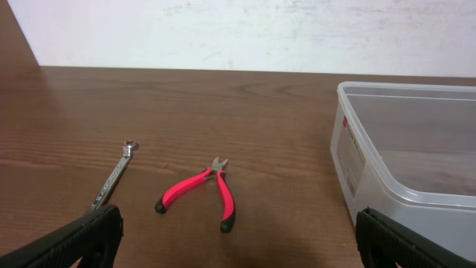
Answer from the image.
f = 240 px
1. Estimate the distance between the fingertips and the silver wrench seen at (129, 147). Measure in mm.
291 mm
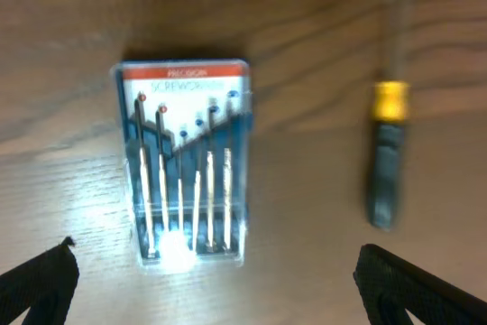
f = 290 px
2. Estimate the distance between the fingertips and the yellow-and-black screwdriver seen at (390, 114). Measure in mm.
144 mm
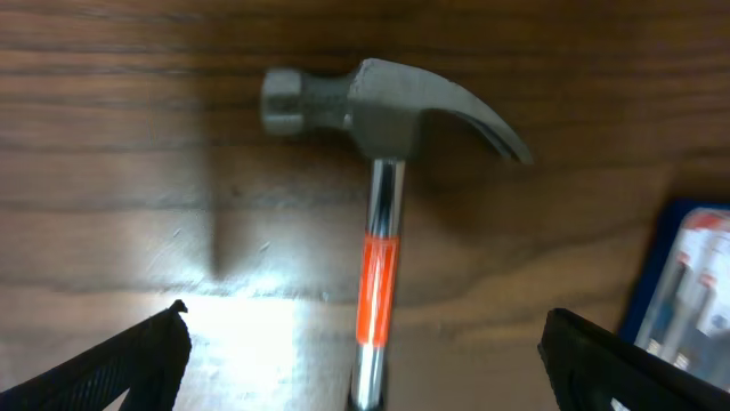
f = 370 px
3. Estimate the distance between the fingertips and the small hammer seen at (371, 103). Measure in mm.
60 mm
